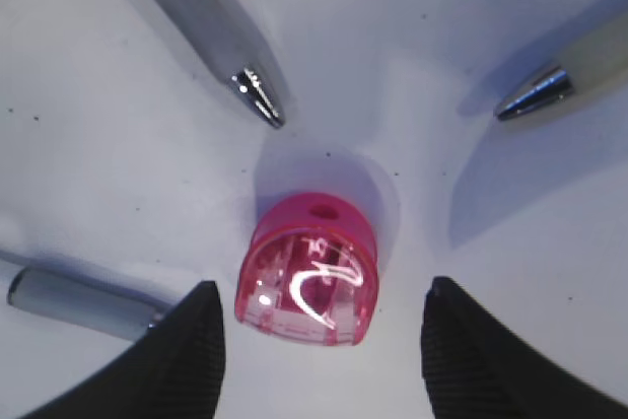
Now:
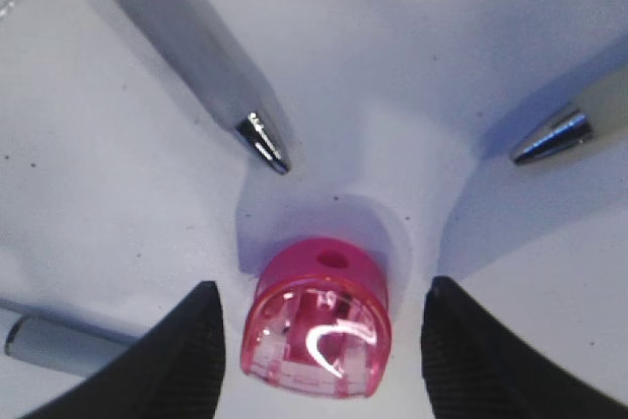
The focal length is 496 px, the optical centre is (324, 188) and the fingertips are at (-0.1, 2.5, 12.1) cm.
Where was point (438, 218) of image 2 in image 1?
[427, 174]
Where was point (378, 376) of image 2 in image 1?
[366, 324]
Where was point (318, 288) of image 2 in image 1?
[309, 237]
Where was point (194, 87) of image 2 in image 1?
[193, 41]
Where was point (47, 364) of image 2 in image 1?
[49, 314]
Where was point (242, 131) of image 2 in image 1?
[240, 86]
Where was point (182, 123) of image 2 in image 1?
[180, 78]
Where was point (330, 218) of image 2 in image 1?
[322, 172]
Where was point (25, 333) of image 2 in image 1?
[27, 284]
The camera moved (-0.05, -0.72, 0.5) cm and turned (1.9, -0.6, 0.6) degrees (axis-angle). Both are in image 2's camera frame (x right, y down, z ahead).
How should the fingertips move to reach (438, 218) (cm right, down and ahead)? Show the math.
Match in image 1: (427, 174)
Lens distortion: small
With the camera's turn undone = (427, 174) rotated by (-1.9, 0.6, -0.6) degrees = (432, 189)
Parallax in y = 189 − 218 = -29 px
Pixels from centre = 189 − 188 = 1 px
Depth = (focal length × move down − pixels from centre × move ahead) ÷ parallax = (496 × (-0.72) − 1 × 0.5) ÷ (-29) = (-357.12 − 0.5) ÷ (-29) = -357.62 ÷ (-29) = 12.3 cm
Right of the camera = (x − centre x) × depth ÷ focal length = (438 − 324) × 12.3 ÷ 496 = 2.8 cm
Down from the camera = (y − centre y) × depth ÷ focal length = (218 − 188) × 12.3 ÷ 496 = 0.7 cm
From the fingertips = (right, down, depth) − fingertips = (2.8, 0.7, 12.3) − (-0.1, 2.5, 12.1) = (2.9, -1.8, 0.2) cm
Would closing now pinch that exact spot? maybe
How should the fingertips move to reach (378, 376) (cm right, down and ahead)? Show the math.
Match in image 1: (366, 324)
Lens distortion: small
With the camera's turn undone = (366, 324) rotated by (-1.9, 0.6, -0.6) degrees = (373, 342)
Parallax in y = 342 − 376 = -34 px
Pixels from centre = 342 − 188 = 154 px
Depth = (focal length × move down − pixels from centre × move ahead) ÷ parallax = (496 × (-0.72) − 154 × 0.5) ÷ (-34) = (-357.12 − 77) ÷ (-34) = -434.12 ÷ (-34) = 12.8 cm
Right of the camera = (x − centre x) × depth ÷ focal length = (378 − 324) × 12.8 ÷ 496 = 1.4 cm
Down from the camera = (y − centre y) × depth ÷ focal length = (376 − 188) × 12.8 ÷ 496 = 4.9 cm
From the fingertips = (right, down, depth) − fingertips = (1.4, 4.9, 12.8) − (-0.1, 2.5, 12.1) = (1.5, 2.4, 0.7) cm
Would closing now pinch that exact spot? no
